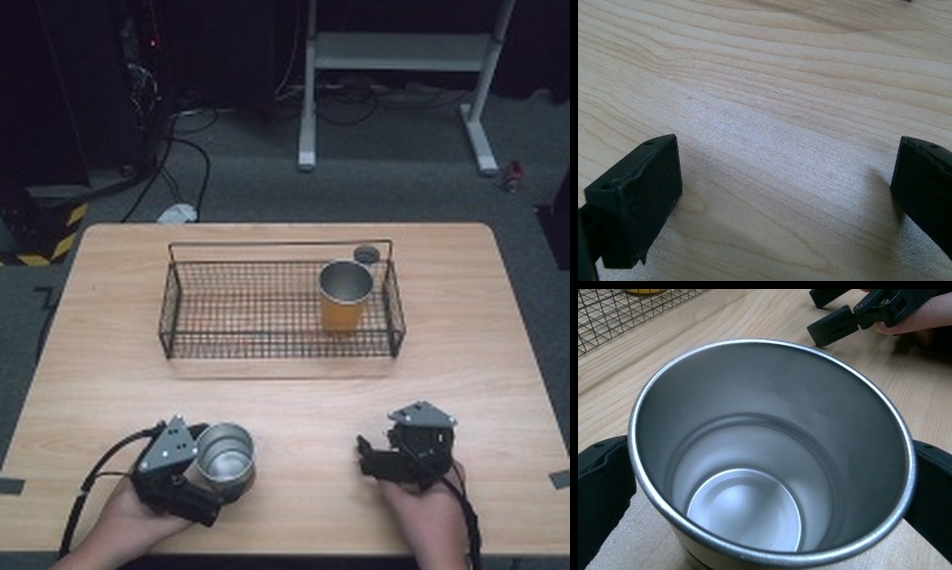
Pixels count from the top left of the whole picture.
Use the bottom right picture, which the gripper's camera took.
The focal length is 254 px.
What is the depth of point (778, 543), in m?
0.12
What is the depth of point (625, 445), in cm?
7.7
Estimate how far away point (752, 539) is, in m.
0.12
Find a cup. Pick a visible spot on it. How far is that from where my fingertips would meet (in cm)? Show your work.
Where the fingertips would meet: pixel (755, 444), depth ≈ 11.2 cm
Cup: pixel (771, 452), depth ≈ 11.5 cm
Ahead = object depth − fingertip depth = 11.5 − 11.2 = 0.3 cm
Right of the fingertips ≈ 0.8 cm
Down from the fingertips ≈ 0.4 cm
Total distance = √(ahead² + right² + down²) = √(0.3² + 0.8² + 0.4²) = 0.9 cm
